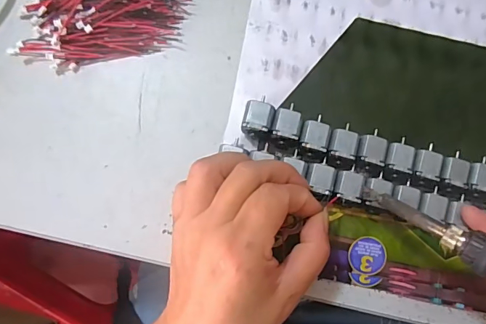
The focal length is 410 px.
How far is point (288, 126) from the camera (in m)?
0.265
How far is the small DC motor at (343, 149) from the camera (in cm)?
27.3
